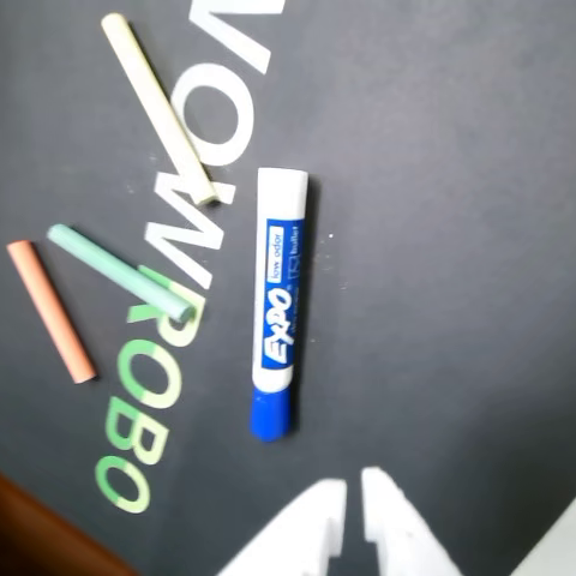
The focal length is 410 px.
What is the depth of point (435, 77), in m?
0.143
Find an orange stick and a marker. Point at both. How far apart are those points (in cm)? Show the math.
Orange stick: pixel (39, 285), depth ≈ 21.7 cm
Marker: pixel (281, 186), depth ≈ 15.3 cm
Difference across the image ≈ 13.9 cm
Depth difference = 21.7 - 15.3 = 6.4 cm
Straight-line distance = sqrt(difference across the image^2 + depth difference^2) = sqrt(13.9^2 + 6.4^2) = 15.3 cm
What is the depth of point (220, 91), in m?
0.168
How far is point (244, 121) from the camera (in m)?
0.168
